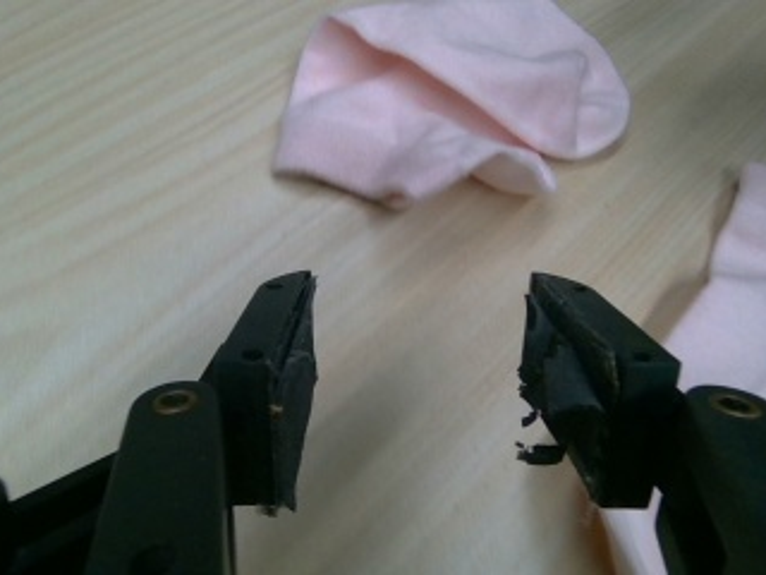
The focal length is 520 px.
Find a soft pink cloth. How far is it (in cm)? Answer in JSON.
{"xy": [448, 89], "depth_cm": 17.3}
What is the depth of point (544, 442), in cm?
14.7
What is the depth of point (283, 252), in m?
0.16
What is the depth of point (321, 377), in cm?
14.5
